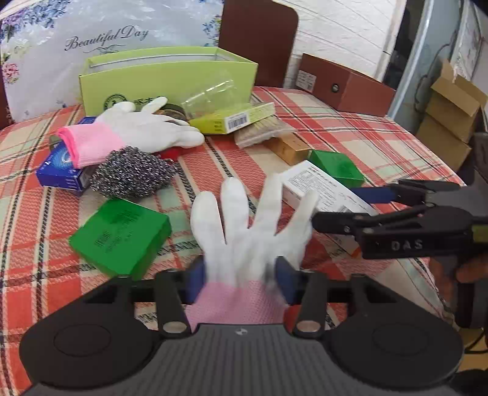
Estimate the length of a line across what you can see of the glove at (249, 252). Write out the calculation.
Actual size ≈ 7.5 cm
Edge pixels: (202, 250), (303, 255)
Apparent size = sqrt((303 - 202)^2 + (255 - 250)^2) = 101 px
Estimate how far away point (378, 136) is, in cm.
46.4
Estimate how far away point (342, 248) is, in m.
0.198
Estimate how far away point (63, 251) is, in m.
0.143
